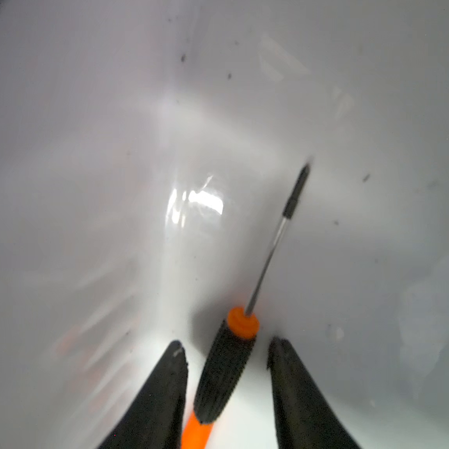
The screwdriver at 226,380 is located 8 mm from the end effector's fingertips.
